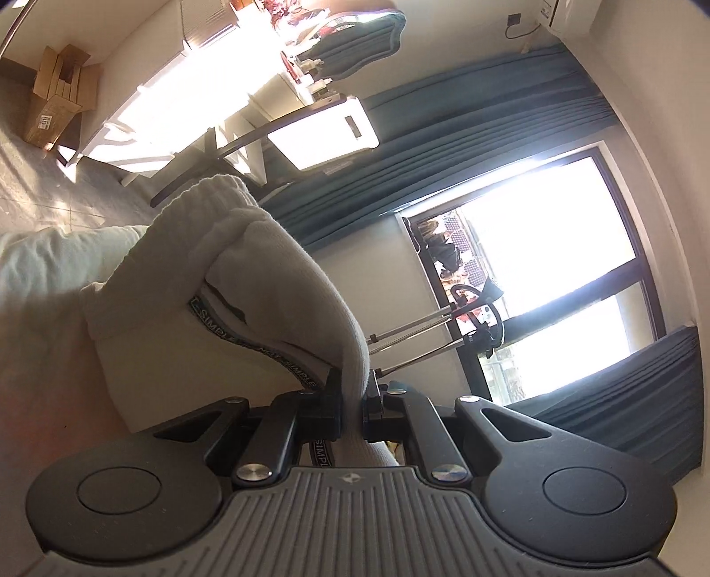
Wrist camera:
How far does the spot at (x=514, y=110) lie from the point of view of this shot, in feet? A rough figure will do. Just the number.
5
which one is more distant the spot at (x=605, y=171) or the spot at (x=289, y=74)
spot at (x=605, y=171)
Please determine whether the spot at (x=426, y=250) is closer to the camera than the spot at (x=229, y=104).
nope
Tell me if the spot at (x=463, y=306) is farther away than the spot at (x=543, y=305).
nope
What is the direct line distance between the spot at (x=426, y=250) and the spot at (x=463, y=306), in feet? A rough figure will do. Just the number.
2
